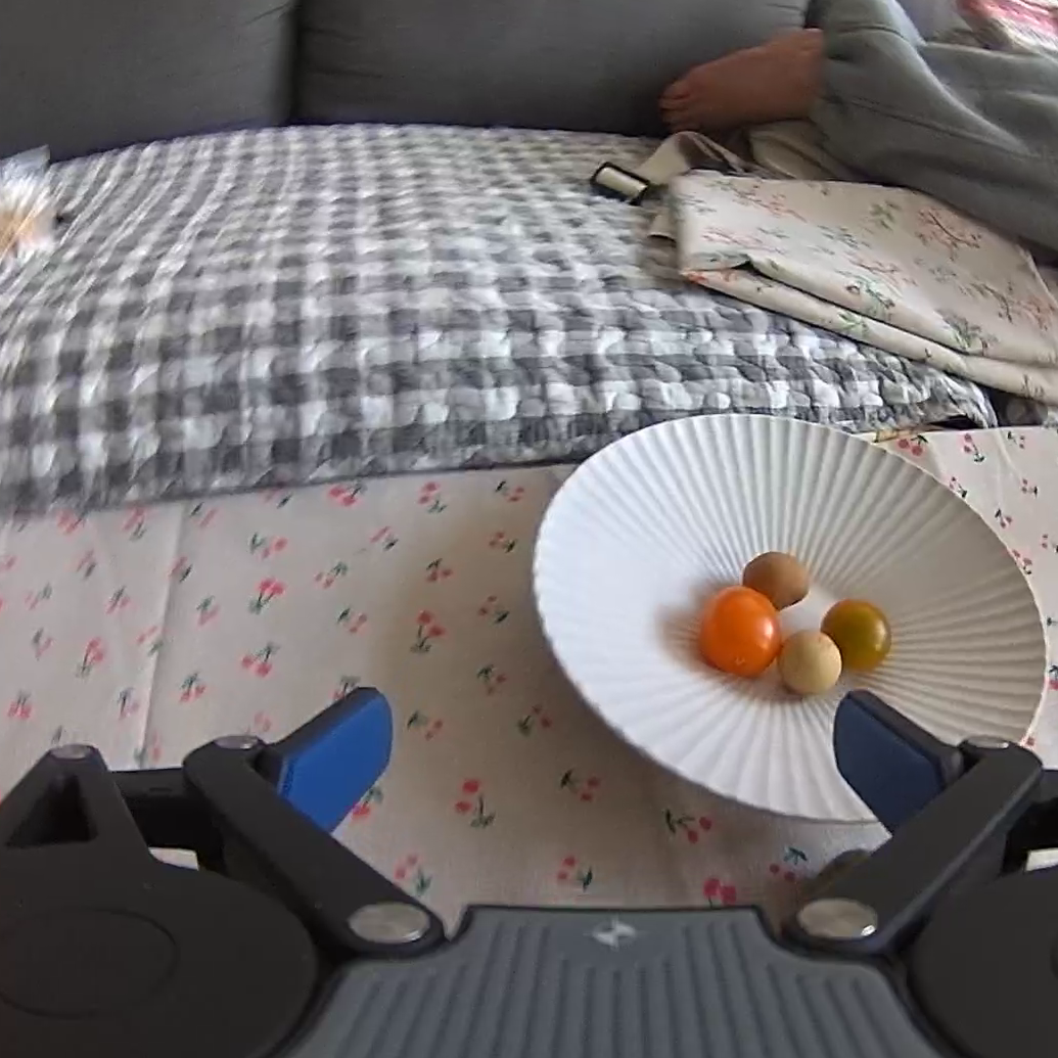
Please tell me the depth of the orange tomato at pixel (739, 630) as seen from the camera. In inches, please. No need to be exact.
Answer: 11
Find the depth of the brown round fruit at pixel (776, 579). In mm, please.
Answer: 316
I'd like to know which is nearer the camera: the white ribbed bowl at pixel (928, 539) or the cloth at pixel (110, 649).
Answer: cloth
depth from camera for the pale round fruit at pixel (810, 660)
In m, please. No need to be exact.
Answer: 0.29
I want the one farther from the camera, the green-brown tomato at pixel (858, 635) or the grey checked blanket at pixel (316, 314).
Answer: grey checked blanket
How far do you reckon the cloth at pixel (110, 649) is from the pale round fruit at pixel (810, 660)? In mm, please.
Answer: 295
